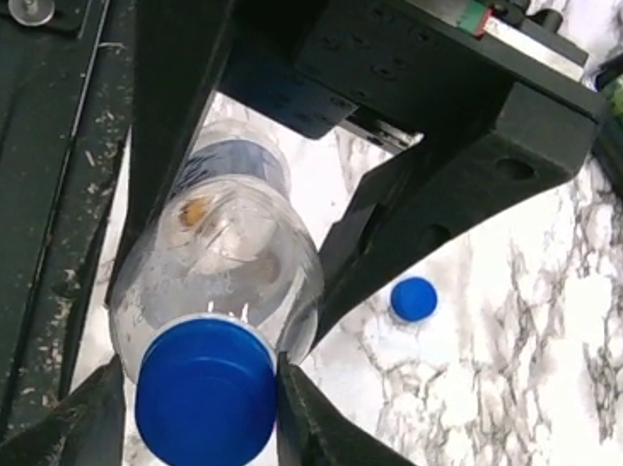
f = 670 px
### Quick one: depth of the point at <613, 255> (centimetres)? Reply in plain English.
From the viewpoint of this photo, the point at <613, 255> is 54.9 centimetres away.

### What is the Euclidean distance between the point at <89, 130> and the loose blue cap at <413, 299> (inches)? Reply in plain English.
The point at <89, 130> and the loose blue cap at <413, 299> sit about 9.9 inches from each other.

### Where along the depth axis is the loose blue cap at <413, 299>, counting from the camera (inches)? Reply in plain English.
The range from the camera to the loose blue cap at <413, 299> is 18.5 inches.

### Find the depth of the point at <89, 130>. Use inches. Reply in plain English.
Looking through the camera, the point at <89, 130> is about 17.9 inches away.

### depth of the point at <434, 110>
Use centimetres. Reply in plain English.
The point at <434, 110> lies at roughly 16.6 centimetres from the camera.

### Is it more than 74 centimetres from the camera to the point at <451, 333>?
no

